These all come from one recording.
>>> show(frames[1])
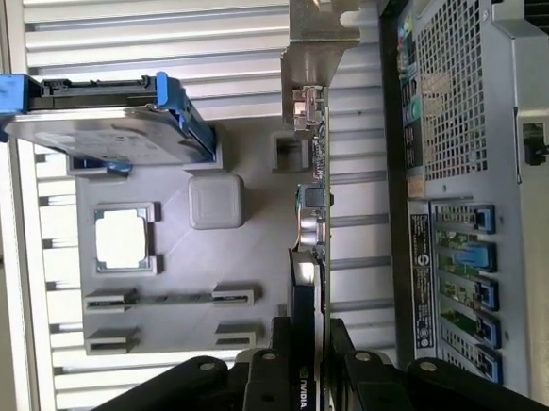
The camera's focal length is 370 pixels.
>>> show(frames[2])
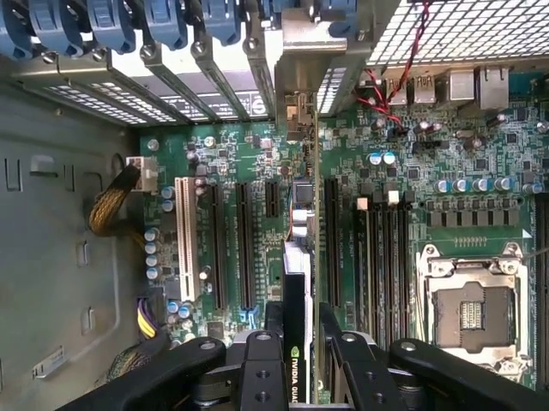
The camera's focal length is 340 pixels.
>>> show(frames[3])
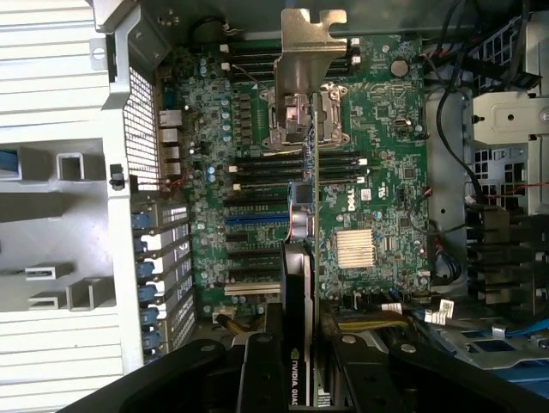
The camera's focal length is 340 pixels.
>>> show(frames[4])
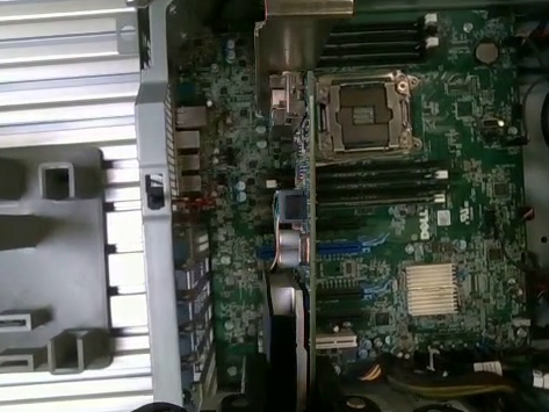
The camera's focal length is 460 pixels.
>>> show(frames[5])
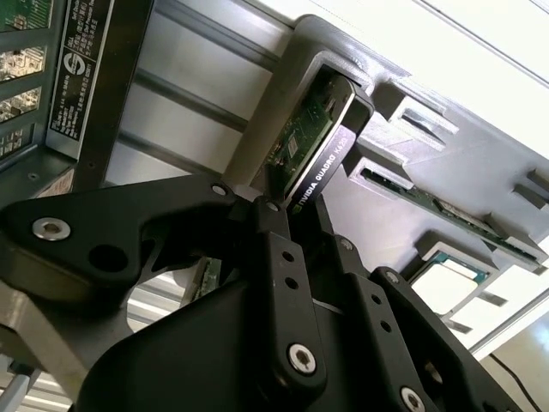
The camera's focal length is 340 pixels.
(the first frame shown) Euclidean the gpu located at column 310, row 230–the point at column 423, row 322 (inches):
8.7
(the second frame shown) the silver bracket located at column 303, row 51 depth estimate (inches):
4.7
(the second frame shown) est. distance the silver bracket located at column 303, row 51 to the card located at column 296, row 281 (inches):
3.5
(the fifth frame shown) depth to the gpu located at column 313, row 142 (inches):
5.2
